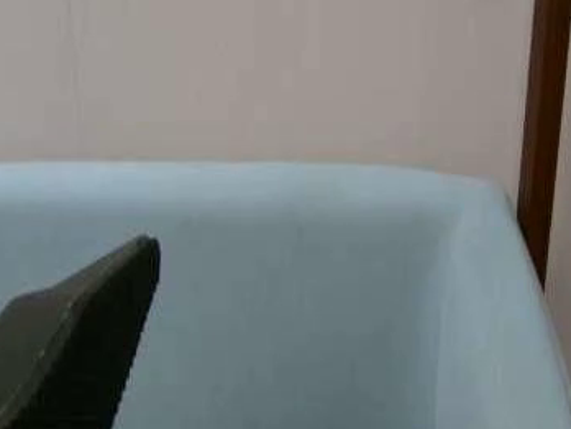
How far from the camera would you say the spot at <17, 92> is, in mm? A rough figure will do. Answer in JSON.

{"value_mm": 893}

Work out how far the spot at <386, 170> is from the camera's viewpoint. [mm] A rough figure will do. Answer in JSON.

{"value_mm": 794}

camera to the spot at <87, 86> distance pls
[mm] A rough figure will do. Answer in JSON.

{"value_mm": 878}

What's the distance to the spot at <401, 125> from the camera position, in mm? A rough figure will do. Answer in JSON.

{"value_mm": 831}

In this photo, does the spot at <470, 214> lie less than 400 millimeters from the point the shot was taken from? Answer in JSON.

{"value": false}

